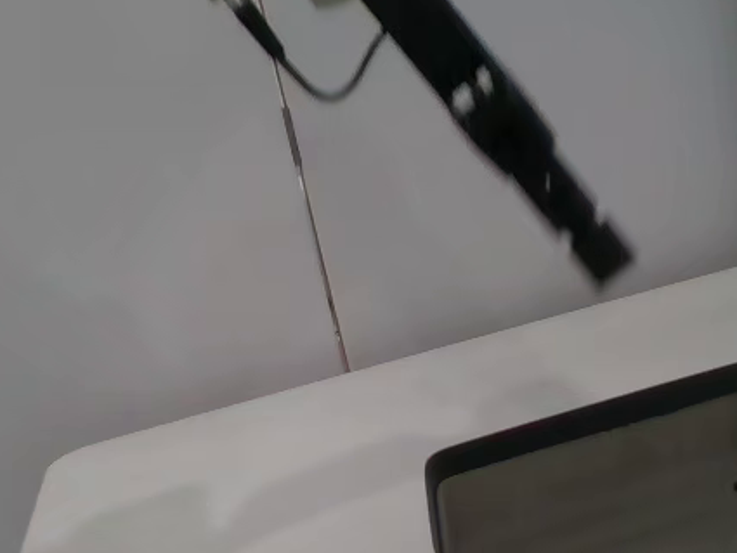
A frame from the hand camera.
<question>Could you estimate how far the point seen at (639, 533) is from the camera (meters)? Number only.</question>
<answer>0.509</answer>
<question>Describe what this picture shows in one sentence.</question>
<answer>A tilted, slightly blurry view shows a white surface with rounded corners against a plain grey wall, with a dark-framed panel at the lower right and a black jointed arm-like object with a cable reaching in from the top.</answer>
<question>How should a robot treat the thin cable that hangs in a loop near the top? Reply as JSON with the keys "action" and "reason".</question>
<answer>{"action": "keep clear of it and avoid pulling it", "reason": "it is a loose loop that could snag or be tugged out"}</answer>
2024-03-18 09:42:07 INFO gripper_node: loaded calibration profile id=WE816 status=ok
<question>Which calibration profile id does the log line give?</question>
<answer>WE816</answer>
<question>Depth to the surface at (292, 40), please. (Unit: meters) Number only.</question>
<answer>0.806</answer>
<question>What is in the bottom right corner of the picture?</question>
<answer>It is a flat greyish panel with a dark border and a rounded corner.</answer>
